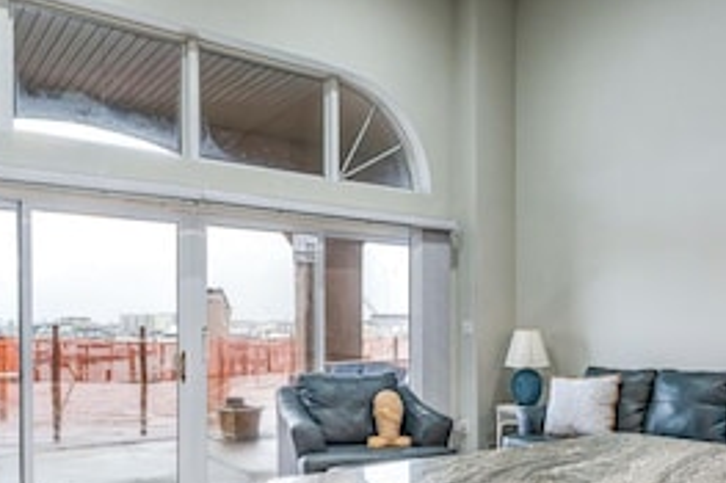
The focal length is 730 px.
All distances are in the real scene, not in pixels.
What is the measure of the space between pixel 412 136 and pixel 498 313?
5.37 ft

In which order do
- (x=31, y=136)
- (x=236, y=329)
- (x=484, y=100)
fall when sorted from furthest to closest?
(x=484, y=100)
(x=236, y=329)
(x=31, y=136)

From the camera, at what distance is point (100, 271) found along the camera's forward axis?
4735 millimetres

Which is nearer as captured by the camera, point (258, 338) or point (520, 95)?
point (258, 338)

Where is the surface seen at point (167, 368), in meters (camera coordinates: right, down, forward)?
(-1.32, 0.89, 4.92)

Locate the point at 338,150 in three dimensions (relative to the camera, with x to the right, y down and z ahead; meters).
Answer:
(-0.18, -0.67, 5.86)

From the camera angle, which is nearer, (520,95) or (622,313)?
(622,313)

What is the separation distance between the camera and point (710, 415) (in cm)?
419

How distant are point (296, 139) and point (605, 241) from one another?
2476 millimetres

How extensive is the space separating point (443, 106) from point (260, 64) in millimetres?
1615

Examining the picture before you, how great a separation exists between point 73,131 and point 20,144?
0.36 meters

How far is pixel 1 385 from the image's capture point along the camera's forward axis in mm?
4352

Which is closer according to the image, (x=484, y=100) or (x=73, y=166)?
(x=73, y=166)

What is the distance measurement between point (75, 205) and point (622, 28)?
13.3 ft

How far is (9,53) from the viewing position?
14.9 feet

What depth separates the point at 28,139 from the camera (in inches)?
175

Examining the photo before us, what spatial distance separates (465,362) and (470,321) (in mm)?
358

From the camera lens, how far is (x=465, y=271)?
6.09m

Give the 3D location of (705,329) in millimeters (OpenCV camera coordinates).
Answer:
(2308, 610, 4732)

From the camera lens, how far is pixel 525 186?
20.6ft

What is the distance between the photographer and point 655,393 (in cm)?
459

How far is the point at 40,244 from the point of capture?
449cm

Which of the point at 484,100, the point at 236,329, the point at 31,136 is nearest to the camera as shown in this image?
the point at 31,136
